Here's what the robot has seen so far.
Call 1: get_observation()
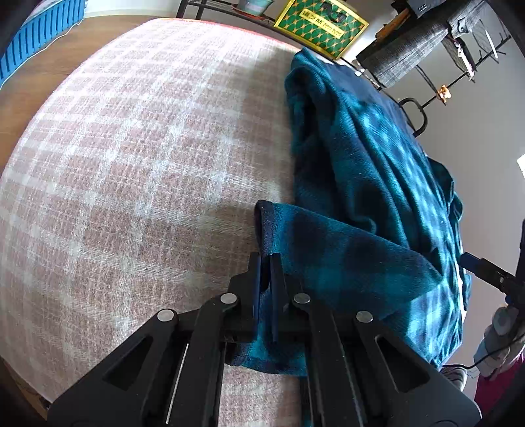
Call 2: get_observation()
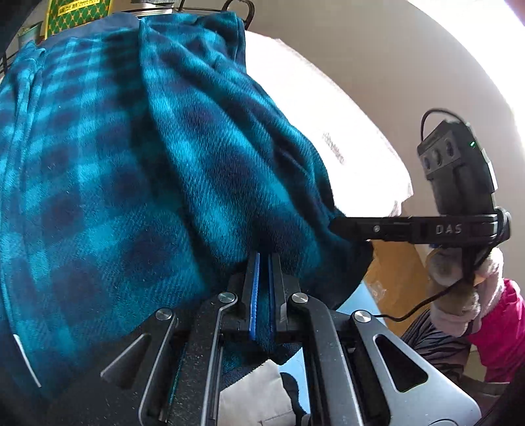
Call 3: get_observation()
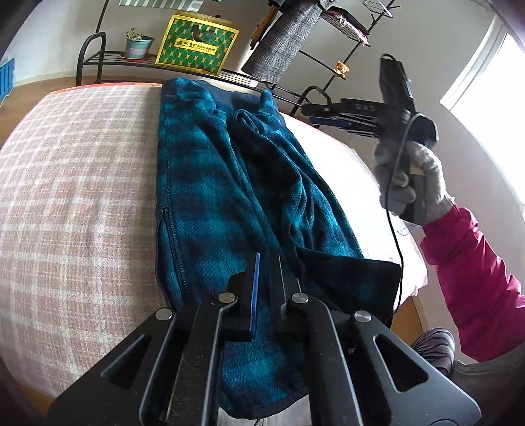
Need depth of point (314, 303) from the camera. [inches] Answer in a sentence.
I'd say 2.9 inches.
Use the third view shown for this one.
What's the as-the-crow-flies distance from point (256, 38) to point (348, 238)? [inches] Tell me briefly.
About 36.6 inches apart.
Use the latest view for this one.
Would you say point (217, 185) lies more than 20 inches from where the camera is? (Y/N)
N
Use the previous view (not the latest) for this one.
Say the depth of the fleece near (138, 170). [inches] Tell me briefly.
Roughly 5.0 inches from the viewpoint.
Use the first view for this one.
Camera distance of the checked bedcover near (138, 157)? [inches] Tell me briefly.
Around 5.3 inches.
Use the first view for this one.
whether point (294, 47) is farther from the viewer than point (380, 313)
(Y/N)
Y
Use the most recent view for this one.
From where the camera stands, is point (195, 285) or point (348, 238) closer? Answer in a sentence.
Point (195, 285) is nearer the lens.
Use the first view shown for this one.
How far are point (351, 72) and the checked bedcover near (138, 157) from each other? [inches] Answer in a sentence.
I'd say 18.1 inches.
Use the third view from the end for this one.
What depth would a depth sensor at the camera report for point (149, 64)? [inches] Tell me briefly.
Somewhere near 6.7 inches.
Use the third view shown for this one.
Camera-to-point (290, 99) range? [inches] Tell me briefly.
49.9 inches.
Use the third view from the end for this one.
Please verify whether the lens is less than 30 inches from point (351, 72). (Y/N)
Y
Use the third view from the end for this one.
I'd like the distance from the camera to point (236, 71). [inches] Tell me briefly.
Maybe 8.7 inches.
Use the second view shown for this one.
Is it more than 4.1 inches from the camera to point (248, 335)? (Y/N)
N
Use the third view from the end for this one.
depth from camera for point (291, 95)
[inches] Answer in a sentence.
That's 8.5 inches.
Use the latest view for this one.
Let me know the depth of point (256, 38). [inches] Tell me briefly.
27.2 inches, roughly.
